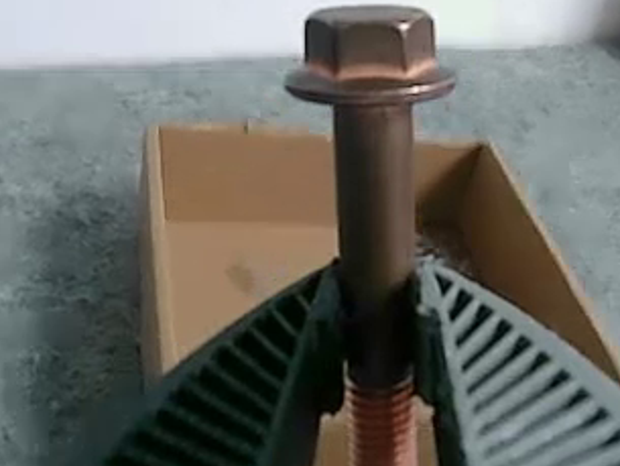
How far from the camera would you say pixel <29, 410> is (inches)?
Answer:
The camera is 12.5in from pixel <29, 410>.
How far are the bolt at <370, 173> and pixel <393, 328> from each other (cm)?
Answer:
approx 2.2cm
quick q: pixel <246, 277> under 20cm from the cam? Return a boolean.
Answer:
false
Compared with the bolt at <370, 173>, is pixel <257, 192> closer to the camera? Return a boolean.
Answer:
false
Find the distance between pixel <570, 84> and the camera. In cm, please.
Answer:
59.5cm, roughly.
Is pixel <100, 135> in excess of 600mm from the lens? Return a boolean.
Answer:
false
